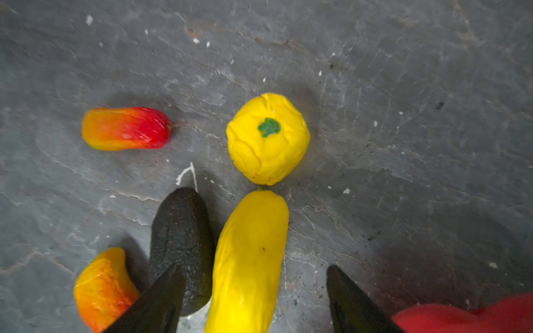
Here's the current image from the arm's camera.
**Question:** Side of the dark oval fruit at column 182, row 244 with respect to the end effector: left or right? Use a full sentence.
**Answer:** With the gripper as reference, the dark oval fruit at column 182, row 244 sits to the left.

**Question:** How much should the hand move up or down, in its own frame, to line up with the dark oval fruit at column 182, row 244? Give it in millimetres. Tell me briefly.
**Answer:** It's 32 mm down.

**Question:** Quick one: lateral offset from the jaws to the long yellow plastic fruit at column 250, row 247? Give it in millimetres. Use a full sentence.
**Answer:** To line the gripper up with the long yellow plastic fruit at column 250, row 247, it needs to move 4 mm left.

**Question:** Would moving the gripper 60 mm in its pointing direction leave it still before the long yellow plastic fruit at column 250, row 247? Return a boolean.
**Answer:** False

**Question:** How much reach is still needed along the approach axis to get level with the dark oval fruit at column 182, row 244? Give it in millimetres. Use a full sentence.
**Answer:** In the gripper's forward direction, the gap from the tips to the dark oval fruit at column 182, row 244 measures 44 mm.

